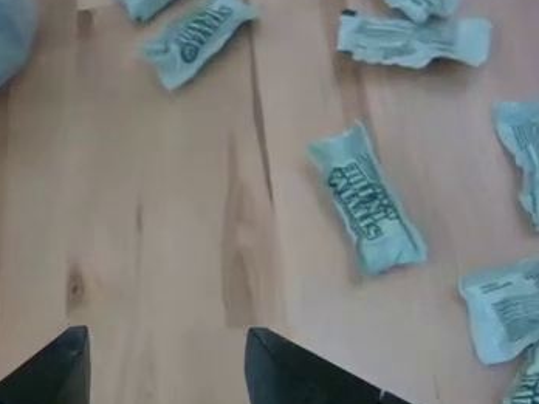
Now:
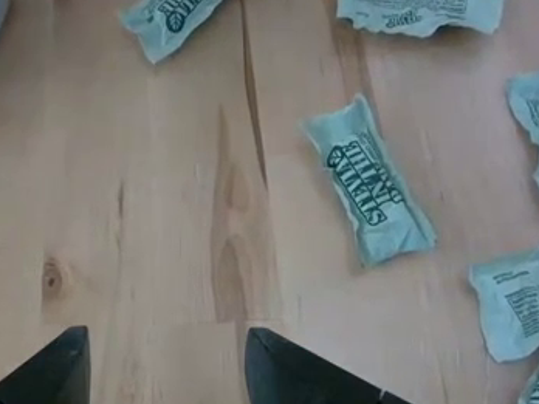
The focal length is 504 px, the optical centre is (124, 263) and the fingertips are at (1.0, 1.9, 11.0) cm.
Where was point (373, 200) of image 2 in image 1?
[370, 216]
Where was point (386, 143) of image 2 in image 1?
[382, 165]
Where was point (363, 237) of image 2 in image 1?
[361, 250]
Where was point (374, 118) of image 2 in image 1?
[371, 142]
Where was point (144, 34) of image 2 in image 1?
[161, 64]
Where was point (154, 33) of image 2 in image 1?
[169, 63]
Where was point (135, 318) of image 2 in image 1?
[152, 323]
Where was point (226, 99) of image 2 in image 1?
[236, 124]
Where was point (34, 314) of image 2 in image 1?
[60, 320]
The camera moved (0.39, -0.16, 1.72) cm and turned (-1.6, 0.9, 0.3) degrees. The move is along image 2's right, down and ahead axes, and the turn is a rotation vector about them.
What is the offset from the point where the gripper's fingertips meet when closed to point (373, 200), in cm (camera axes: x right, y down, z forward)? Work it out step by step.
Match in image 1: (370, 216)
Lens distortion: small
Without the rotation = (370, 216) rotated by (1.6, -0.9, -0.3) degrees = (361, 201)
Disparity in x = 361 - 373 = -12 px
Pixels from centre = 361 - 124 = 237 px
Depth = (focal length × move right - pixels from centre × move ahead) / disparity = (504 × 0.39 - 237 × 1.72) / (-12) = (196.56 - 407.64) / (-12) = -211.08 / (-12) = 17.6 cm
Right of the camera = (x - centre x) × depth / focal length = (373 - 124) × 17.6 / 504 = 8.7 cm
Down from the camera = (y - centre y) × depth / focal length = (200 - 263) × 17.6 / 504 = -2.2 cm
From the fingertips = (right, down, depth) - fingertips = (8.7, -2.2, 17.6) - (1.0, 1.9, 11.0) = (7.7, -4.1, 6.6) cm
Between the fingers? no
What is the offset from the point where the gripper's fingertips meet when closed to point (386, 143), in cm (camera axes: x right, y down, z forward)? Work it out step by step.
Match in image 1: (382, 165)
Lens distortion: small
Without the rotation = (382, 165) rotated by (1.6, -0.9, -0.3) degrees = (373, 150)
Disparity in x = 373 - 386 = -13 px
Pixels from centre = 373 - 124 = 249 px
Depth = (focal length × move right - pixels from centre × move ahead) / disparity = (504 × 0.39 - 249 × 1.72) / (-13) = (196.56 - 428.28) / (-13) = -231.72 / (-13) = 17.8 cm
Right of the camera ≈ 9.4 cm
Down from the camera ≈ -4.3 cm
From the fingertips = (right, down, depth) - fingertips = (9.4, -4.3, 17.8) - (1.0, 1.9, 11.0) = (8.4, -6.2, 6.8) cm
Between the fingers? no
